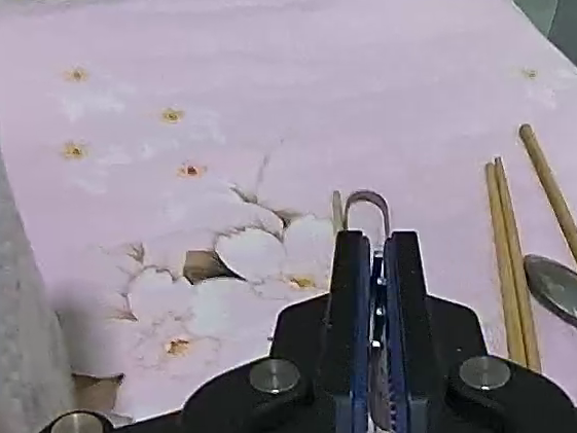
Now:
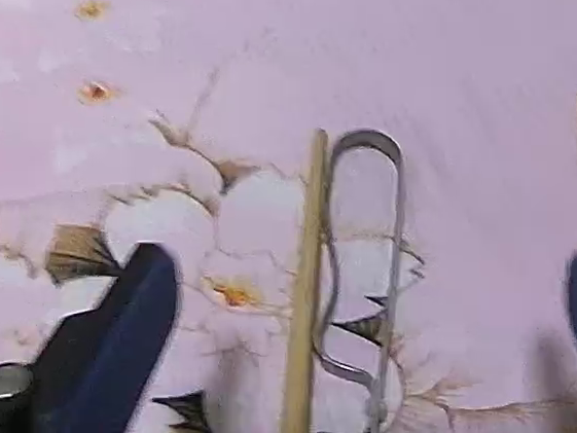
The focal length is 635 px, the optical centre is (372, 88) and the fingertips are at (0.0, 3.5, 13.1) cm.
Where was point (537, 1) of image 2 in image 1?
[458, 106]
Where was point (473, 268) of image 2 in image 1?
[431, 263]
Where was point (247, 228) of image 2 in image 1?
[302, 247]
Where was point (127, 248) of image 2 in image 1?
[235, 263]
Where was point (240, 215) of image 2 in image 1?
[297, 240]
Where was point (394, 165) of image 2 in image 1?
[382, 209]
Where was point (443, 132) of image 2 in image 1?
[407, 190]
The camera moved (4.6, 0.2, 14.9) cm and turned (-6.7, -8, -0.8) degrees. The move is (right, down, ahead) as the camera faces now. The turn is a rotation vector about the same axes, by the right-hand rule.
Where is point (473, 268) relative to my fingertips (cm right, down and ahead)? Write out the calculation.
Match in image 1: (431, 263)
Lens distortion: small
Without the rotation = (431, 263) rotated by (6.7, 8, 0.8) degrees = (518, 190)
Shift in y = 190 − 268 = -78 px
Pixels from centre = 190 − 88 = 102 px
Depth = (focal length × move down − pixels from centre × move ahead) ÷ shift = (635 × 0.2 − 102 × 14.9) ÷ (-78) = (127 − 1519.8) ÷ (-78) = -1392.8 ÷ (-78) = 17.9 cm
Right of the camera ≈ 2.9 cm
Down from the camera ≈ 5.3 cm
Offset = (right, down, depth) − fingertips = (2.9, 5.3, 17.9) − (0.0, 3.5, 13.1) = (2.9, 1.8, 4.8) cm
Between the fingers? no
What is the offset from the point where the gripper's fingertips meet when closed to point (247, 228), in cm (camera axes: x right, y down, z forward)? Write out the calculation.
Match in image 1: (302, 247)
Lens distortion: small
Without the rotation = (302, 247) rotated by (6.7, 8, 0.8) degrees = (390, 169)
Shift in x = 390 − 247 = 143 px
Pixels from centre = 390 − 372 = 18 px
Depth = (focal length × move right − pixels from centre × move ahead) ÷ shift = (635 × 4.6 − 18 × 14.9) ÷ 143 = (2921 − 268.2) ÷ 143 = 2652.8 ÷ 143 = 18.6 cm
Right of the camera ≈ -3.8 cm
Down from the camera ≈ 4.2 cm
Offset = (right, down, depth) − fingertips = (-3.8, 4.2, 18.6) − (0.0, 3.5, 13.1) = (-3.8, 0.7, 5.5) cm
Between the fingers? no
